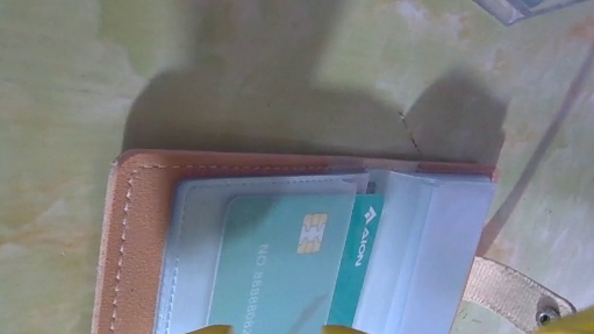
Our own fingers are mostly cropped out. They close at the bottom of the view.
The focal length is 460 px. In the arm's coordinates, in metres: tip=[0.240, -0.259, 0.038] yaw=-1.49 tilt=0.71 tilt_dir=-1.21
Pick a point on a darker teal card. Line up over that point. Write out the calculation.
Darker teal card: pixel (358, 258)
Going straight down, the gripper lands at: (232, 285)
Gap right in the picture ≈ 0.046 m
Gap up in the picture ≈ -0.008 m (measured parallel to the ground, though from here the point appears above the landing spot)
Picture right, in the arm's axes = (cos(yaw), sin(yaw)) = (cos(-1.49), sin(-1.49)) = (0.081, -0.997)
Picture up, in the arm's axes = (-sin(yaw), cos(yaw)) = (0.997, 0.081)
Move = gap right × picture right + gap up × picture up = 0.046 × (0.081, -0.997) + (-0.008) × (0.997, 0.081) = (-0.004, -0.047) m
Goal = tip + move = (0.240, -0.259) + (-0.004, -0.047) = (0.236, -0.306) m
Length of the move = √((-0.004)² + (-0.047)²) = 0.047 m
Lined up before moving (within 0.02 m)? 0.047 ≥ 0.02, so no
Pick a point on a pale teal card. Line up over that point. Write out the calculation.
Pale teal card: pixel (271, 269)
Going straight down, the gripper lands at: (232, 285)
Gap right in the picture ≈ 0.012 m
Gap up in the picture ≈ 0.001 m
Picture right, in the arm's axes = (cos(yaw), sin(yaw)) = (cos(-1.49), sin(-1.49)) = (0.081, -0.997)
Picture up, in the arm's axes = (-sin(yaw), cos(yaw)) = (0.997, 0.081)
Move = gap right × picture right + gap up × picture up = 0.012 × (0.081, -0.997) + 0.001 × (0.997, 0.081) = (0.002, -0.012) m
Goal = tip + move = (0.240, -0.259) + (0.002, -0.012) = (0.242, -0.271) m
Length of the move = √(0.002² + (-0.012)²) = 0.012 m
Lined up before moving (within 0.02 m)? 0.012 < 0.02, so yes
